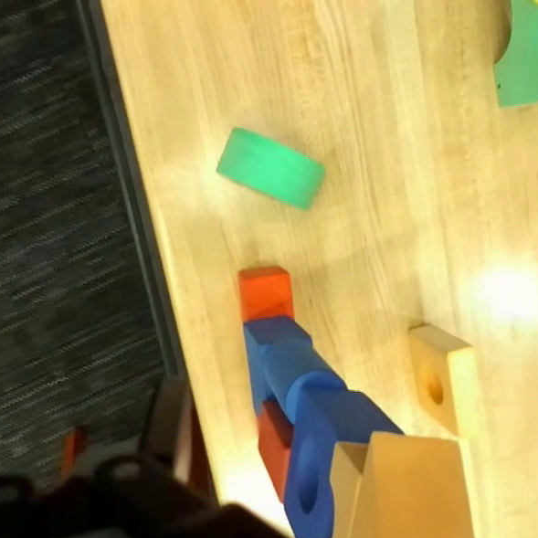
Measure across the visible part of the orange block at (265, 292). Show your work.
Real size ≈ 4.0 cm
Edge pixels: (240, 295), (291, 291)
Size in pixels = √((291 − 240)² + (295 − 291)²) = 51 px
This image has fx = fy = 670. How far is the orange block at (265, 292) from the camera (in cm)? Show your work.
Distance from the camera = focal length × real size / size in pixels = 670 × 4.0 / 51 = 52.5 cm
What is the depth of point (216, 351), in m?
0.560
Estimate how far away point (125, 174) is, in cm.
144.5
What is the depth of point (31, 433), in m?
1.523
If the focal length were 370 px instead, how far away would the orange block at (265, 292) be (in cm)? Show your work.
Distance from the camera = focal length × real size / size in pixels = 370 × 4.0 / 51 = 29.0 cm
